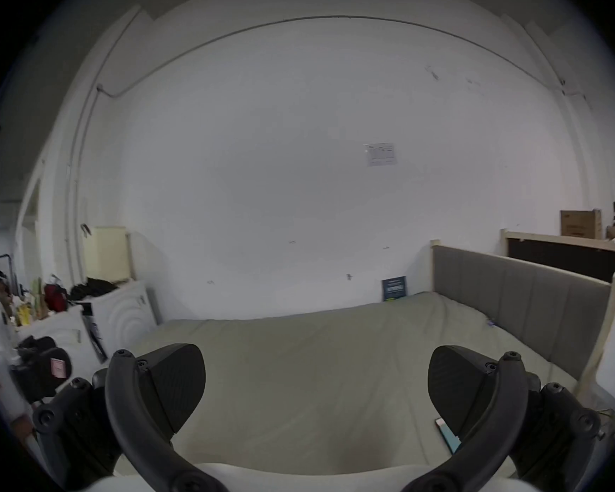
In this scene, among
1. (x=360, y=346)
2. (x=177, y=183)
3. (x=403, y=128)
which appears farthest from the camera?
(x=177, y=183)

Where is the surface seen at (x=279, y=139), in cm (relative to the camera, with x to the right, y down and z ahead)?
(-19.3, -72.4, 124.5)

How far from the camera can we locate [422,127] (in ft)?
3.788

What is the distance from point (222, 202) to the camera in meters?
1.307

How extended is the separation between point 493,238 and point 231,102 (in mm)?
2375

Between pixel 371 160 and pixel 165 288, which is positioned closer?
pixel 371 160

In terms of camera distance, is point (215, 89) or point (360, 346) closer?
point (360, 346)

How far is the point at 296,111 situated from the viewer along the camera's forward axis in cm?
121.8

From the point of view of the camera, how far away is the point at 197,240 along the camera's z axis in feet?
4.399

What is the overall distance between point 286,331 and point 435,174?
143.1 centimetres

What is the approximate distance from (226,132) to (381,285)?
5.139 ft

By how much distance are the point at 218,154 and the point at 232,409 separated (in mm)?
1498

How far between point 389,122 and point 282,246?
1.158 m

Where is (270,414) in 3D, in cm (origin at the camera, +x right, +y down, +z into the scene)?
(-11.8, 50.1, 45.2)

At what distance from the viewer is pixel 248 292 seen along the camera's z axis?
1340mm

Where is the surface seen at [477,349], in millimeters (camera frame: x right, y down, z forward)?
(625, 379, 493)

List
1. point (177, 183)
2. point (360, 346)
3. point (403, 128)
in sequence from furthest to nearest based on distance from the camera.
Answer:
point (177, 183) → point (403, 128) → point (360, 346)

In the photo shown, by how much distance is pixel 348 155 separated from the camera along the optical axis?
1223 millimetres

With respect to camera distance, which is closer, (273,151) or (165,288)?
(273,151)

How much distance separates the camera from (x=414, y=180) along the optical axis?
1.203 metres

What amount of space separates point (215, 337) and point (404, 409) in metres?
1.009

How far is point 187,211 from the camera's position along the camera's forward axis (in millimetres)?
1330

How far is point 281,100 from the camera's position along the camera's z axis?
1.216 meters
